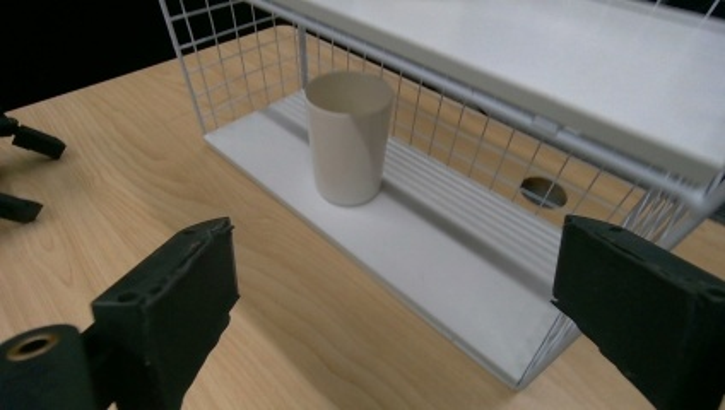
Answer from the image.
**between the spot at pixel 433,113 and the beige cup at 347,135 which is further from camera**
The spot at pixel 433,113 is the more distant one.

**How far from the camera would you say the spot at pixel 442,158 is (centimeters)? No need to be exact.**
Roughly 43 cm.

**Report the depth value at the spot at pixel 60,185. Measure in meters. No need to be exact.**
Its depth is about 0.38 m.

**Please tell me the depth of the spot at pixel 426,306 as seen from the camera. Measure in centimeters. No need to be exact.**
Roughly 28 cm from the viewpoint.

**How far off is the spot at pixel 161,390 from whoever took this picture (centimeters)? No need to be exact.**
It's roughly 6 cm from the lens.

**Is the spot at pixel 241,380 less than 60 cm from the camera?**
yes

